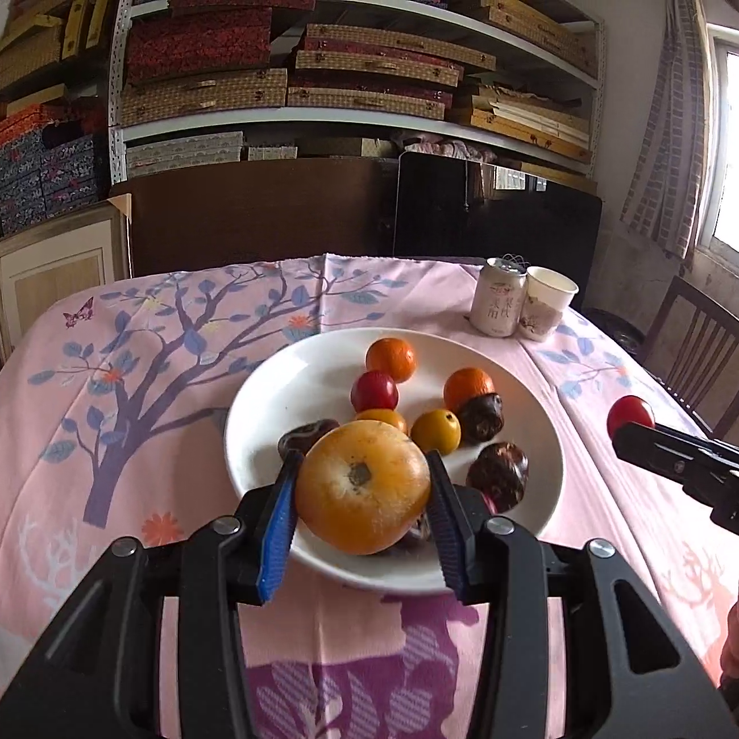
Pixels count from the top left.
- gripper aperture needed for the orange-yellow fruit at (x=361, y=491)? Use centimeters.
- 3.8 cm
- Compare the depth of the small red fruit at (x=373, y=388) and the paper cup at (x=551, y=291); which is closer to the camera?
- The small red fruit
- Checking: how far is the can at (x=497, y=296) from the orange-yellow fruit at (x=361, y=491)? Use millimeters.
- 366 mm
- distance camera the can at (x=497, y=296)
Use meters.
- 0.396 m
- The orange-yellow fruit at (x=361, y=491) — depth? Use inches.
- 3.7 in
